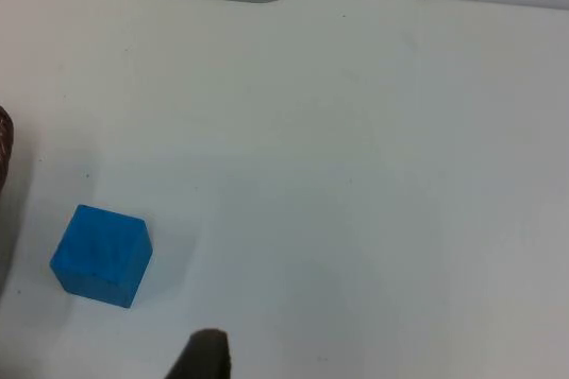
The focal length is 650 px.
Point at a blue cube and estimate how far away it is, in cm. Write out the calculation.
Location: (104, 250)
Opposite edges: (59, 244), (146, 266)
Size in the image = √((146 − 59)² + (266 − 244)²) = 90 px
Physical size ≈ 6.5 cm
Depth = focal length × physical size ÷ size in the image = 650 × 6.5 ÷ 90 = 46.9 cm
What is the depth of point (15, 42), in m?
0.597
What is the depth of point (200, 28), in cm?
61.3
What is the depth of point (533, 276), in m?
0.486
